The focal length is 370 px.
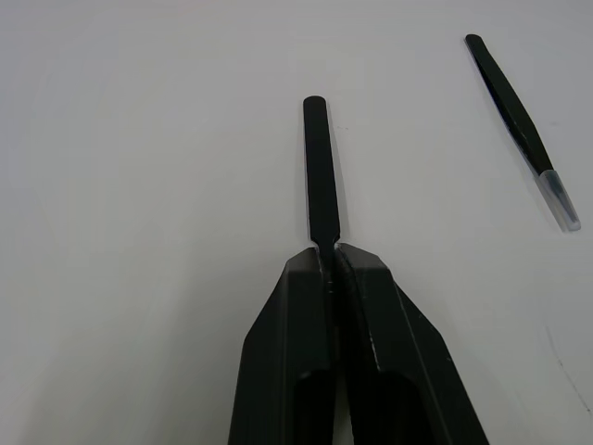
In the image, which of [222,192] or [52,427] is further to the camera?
[222,192]

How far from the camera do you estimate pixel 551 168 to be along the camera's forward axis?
0.122m

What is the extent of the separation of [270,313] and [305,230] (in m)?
0.043

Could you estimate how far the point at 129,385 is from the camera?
0.282 ft

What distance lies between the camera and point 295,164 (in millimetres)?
122

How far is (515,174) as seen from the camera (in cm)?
12.3

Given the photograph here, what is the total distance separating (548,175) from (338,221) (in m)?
0.075

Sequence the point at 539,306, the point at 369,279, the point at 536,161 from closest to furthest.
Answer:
the point at 369,279 → the point at 539,306 → the point at 536,161

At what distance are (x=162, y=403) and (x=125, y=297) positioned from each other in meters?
0.030

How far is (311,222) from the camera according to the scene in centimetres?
10.4

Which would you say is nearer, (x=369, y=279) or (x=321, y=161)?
(x=369, y=279)

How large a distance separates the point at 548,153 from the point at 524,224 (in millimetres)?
36

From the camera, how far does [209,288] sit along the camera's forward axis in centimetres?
9.9

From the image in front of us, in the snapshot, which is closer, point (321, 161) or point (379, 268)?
point (379, 268)

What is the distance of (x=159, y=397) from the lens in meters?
0.084

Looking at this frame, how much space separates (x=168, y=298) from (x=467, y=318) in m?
0.079

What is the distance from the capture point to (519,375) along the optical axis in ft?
0.281

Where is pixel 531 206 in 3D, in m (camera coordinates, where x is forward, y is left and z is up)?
(0.115, -0.075, 0.005)

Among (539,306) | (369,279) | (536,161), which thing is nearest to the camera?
(369,279)

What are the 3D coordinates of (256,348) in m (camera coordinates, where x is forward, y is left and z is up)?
(0.063, 0.007, -0.022)

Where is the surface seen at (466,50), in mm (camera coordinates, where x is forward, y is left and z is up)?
(168, -79, 79)

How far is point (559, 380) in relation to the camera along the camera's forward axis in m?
0.085
